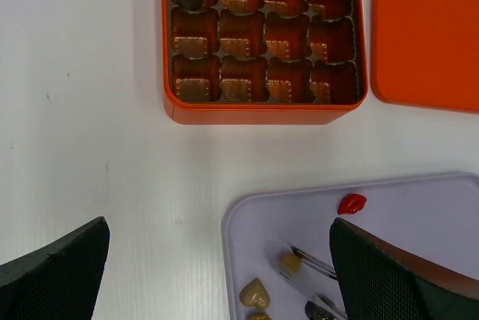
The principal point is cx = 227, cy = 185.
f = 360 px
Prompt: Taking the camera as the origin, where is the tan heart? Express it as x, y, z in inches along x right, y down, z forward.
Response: (1.0, 4.1, 13.5)

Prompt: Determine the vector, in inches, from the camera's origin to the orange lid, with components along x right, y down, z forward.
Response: (10.0, -7.2, 16.3)

